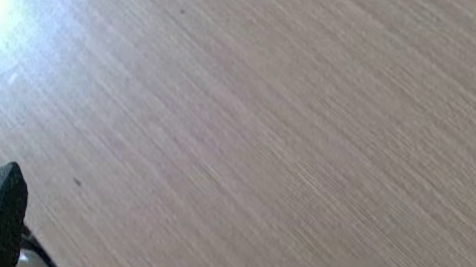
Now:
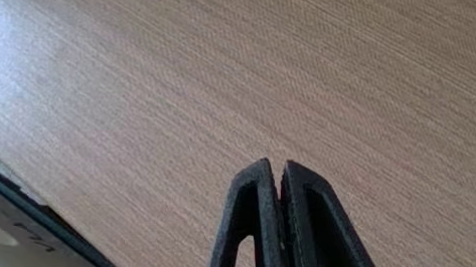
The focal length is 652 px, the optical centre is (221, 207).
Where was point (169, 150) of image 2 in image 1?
out of view
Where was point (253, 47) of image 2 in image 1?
out of view
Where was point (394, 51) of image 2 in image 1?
out of view
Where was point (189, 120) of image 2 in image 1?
out of view
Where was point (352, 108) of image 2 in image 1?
out of view
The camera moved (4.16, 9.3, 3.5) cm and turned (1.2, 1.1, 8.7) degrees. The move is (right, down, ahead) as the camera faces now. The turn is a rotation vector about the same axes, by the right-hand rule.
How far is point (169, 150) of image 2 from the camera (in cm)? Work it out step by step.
Match in image 1: out of view, so can't triangulate
Estimated depth ≈ 23.6 cm
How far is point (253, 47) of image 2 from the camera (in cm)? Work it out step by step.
Match in image 1: out of view, so can't triangulate
Estimated depth ≈ 22.9 cm
